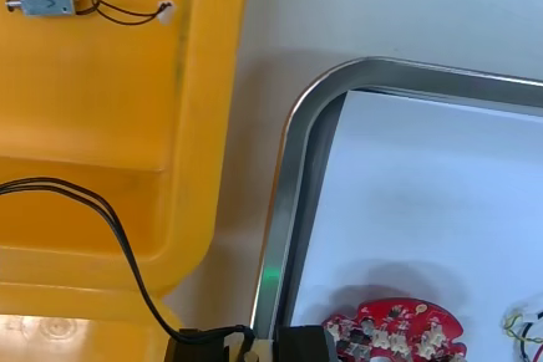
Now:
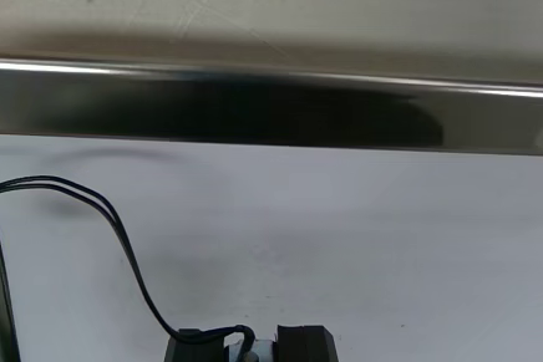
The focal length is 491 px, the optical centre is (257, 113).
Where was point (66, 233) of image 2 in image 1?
[357, 152]
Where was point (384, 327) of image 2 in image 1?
[488, 220]
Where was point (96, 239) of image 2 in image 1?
[369, 157]
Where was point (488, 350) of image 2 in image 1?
[537, 240]
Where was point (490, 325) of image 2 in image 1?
[539, 223]
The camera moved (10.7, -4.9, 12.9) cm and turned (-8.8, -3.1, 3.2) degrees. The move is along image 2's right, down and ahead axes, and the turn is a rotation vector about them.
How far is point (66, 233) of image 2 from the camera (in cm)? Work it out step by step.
Match in image 1: (357, 152)
Lens distortion: small
With the camera's turn undone = (357, 152) rotated by (8.8, 3.1, -3.2) degrees = (385, 70)
Shift in x = 385 - 66 = 319 px
Pixels from centre = 385 - 257 = 128 px
Depth = (focal length * move right - pixels from centre * move ahead) / shift = (491 * 10.7 - 128 * 12.9) / 319 = (5253.7 - 1651.2) / 319 = 3602.5 / 319 = 11.3 cm
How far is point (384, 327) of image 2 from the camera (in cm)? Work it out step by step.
Match in image 1: (488, 220)
Lens distortion: small
With the camera's turn undone = (488, 220) rotated by (8.8, 3.1, -3.2) degrees = (520, 131)
Shift in y = 131 - 327 = -196 px
Pixels from centre = 131 - 113 = 18 px
Depth = (focal length * move down - pixels from centre * move ahead) / shift = (491 * (-4.9) - 18 * 12.9) / (-196) = (-2405.9 - 232.2) / (-196) = -2638.1 / (-196) = 13.5 cm
